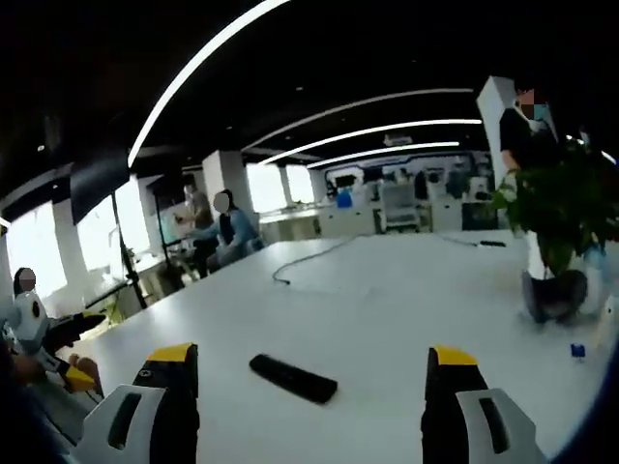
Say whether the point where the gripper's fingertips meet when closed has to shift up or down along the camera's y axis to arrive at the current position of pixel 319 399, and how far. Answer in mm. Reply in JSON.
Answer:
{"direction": "down", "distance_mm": 138}

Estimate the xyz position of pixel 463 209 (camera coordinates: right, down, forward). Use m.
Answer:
(1.832, -0.485, 1.921)

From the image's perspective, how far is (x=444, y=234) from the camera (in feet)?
2.631

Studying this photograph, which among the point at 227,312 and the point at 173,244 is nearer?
the point at 227,312

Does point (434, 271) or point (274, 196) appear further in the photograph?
point (274, 196)

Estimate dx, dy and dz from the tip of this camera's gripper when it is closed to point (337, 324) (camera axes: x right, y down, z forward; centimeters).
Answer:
(4.1, 9.1, 25.5)

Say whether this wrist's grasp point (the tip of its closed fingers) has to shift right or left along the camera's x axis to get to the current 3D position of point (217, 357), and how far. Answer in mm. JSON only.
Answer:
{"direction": "left", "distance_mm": 191}

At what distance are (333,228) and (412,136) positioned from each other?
3918mm

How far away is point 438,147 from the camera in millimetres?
4199

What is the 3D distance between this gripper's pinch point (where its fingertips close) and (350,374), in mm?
183

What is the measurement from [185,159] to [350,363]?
4.450m

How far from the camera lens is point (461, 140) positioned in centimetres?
383.0

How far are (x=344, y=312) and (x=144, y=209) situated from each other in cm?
429.7

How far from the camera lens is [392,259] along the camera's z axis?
659mm

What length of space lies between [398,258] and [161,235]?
6.029 ft

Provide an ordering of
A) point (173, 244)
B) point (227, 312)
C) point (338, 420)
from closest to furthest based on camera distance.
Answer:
point (338, 420)
point (227, 312)
point (173, 244)

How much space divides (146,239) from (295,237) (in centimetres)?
294.9

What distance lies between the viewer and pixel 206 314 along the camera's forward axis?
0.500 m

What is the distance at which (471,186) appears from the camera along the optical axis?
2165mm

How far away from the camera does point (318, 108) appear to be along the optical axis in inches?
111.40

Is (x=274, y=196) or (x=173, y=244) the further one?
(x=274, y=196)

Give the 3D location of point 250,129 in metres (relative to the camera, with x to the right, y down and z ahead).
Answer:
(-1.060, -2.151, 3.087)

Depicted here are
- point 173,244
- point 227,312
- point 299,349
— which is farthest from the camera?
point 173,244

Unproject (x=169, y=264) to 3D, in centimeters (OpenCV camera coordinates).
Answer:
(-130.6, 13.6, 157.9)

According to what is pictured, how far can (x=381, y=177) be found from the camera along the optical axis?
4.990 meters

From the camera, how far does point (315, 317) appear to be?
42.2 centimetres

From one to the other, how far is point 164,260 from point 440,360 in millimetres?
2206
